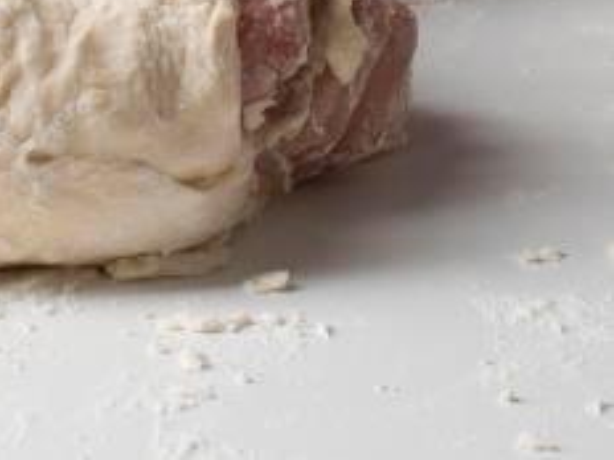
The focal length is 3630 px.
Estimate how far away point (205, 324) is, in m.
0.943
